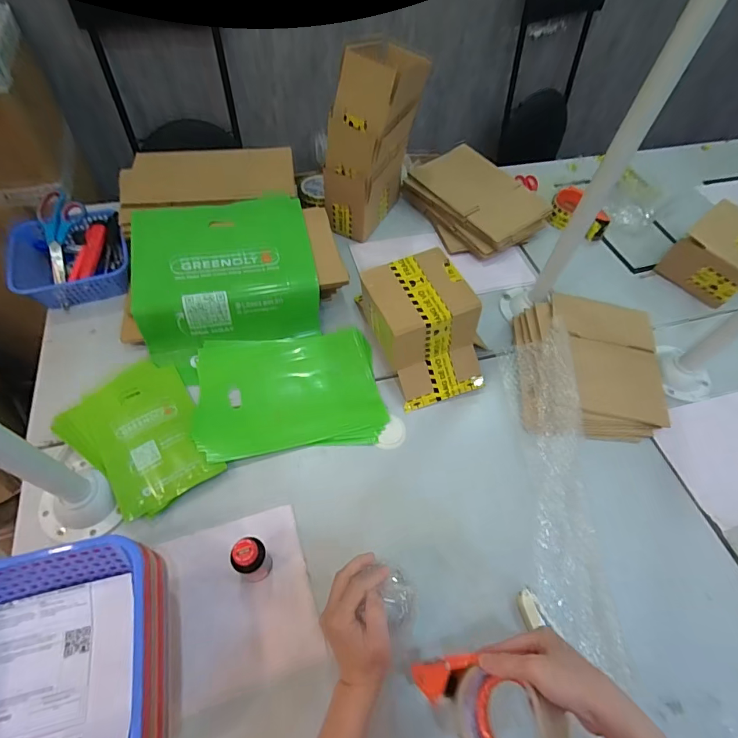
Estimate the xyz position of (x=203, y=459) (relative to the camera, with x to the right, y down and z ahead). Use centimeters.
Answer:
(-25.3, 13.9, 63.7)

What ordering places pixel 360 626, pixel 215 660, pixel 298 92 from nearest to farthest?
pixel 360 626
pixel 215 660
pixel 298 92

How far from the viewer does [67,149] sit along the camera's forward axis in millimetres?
1103

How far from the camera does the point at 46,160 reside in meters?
0.967

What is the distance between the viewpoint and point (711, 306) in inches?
35.52

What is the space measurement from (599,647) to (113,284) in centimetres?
98.3

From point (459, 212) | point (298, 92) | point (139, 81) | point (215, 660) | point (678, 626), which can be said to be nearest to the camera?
point (215, 660)

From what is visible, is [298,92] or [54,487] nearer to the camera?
[54,487]

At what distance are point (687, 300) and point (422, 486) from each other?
2.436ft

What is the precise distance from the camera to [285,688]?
1.672 ft

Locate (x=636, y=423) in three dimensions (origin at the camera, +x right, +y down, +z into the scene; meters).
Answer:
(0.469, 0.095, 0.734)

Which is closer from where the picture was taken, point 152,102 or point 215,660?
point 215,660

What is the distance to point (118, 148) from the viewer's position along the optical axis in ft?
4.065

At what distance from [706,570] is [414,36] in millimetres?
1480

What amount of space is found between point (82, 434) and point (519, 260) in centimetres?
92.7

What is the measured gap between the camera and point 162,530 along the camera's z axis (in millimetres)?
594

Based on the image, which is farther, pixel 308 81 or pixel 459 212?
pixel 308 81

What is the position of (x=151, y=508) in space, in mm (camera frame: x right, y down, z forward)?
(-304, 196, 586)

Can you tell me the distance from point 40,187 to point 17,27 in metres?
0.381

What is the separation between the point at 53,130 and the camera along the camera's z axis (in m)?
1.029

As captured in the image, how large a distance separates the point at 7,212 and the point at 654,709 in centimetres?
155.2

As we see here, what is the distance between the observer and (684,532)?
2.111ft

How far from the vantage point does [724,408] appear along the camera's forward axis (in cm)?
75.4
